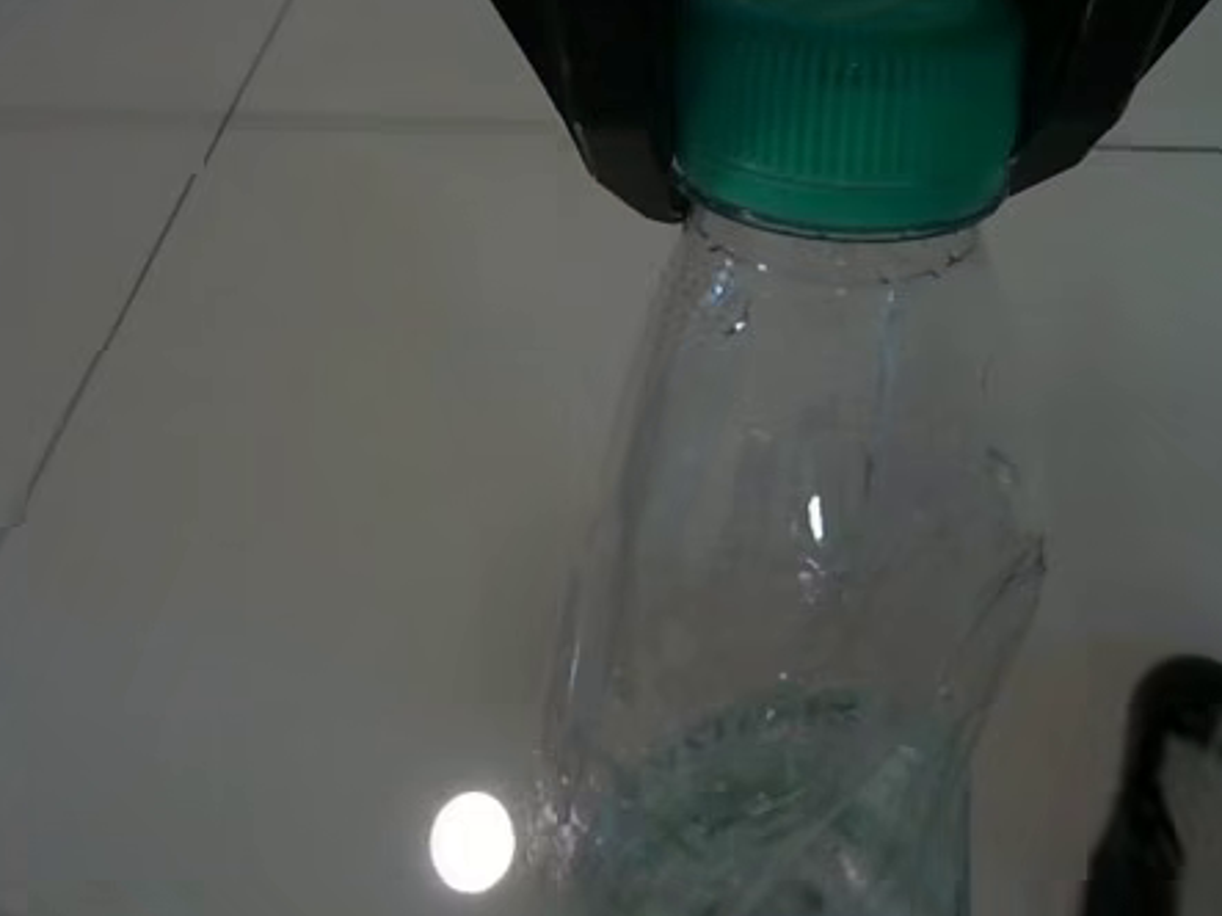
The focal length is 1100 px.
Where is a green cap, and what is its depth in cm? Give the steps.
Location: (848, 84)
Endpoints: (680, 85), (1016, 108)
Size in pixels = √((1016 − 680)² + (108 − 85)²) = 337 px
Real size ≈ 2.7 cm
Distance from the camera = focal length × real size / size in pixels = 1100 × 2.7 / 337 = 8.8 cm
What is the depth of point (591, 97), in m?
0.083
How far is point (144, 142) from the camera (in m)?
0.869
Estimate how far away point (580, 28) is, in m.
0.076
